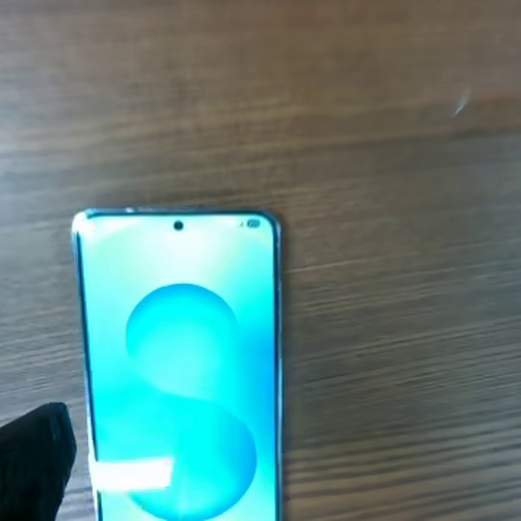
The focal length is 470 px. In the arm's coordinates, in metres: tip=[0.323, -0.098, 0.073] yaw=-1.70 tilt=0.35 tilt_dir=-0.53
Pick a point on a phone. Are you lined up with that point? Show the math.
Phone: pixel (180, 268)
Where the gripper would land: (271, 323)
Offset right in the image ≈ -0.032 m
Offset up in the image ≈ 0.021 m
Image right, in the arm's axes = (cos(yaw), sin(yaw)) = (cos(-1.70), sin(-1.70)) = (-0.129, -0.992)
Image up, in the arm's axes = (-sin(yaw), cos(yaw)) = (0.992, -0.129)
Move = offset right × image right + offset up × image up = -0.032 × (-0.129, -0.992) + 0.021 × (0.992, -0.129) = (0.025, 0.029) m
New position = tip + move = (0.323, -0.098) + (0.025, 0.029) = (0.348, -0.069) m
Length of the move = √(0.025² + 0.029²) = 0.038 m
Lined up (within 0.02 m)? 0.038 ≥ 0.02, so no
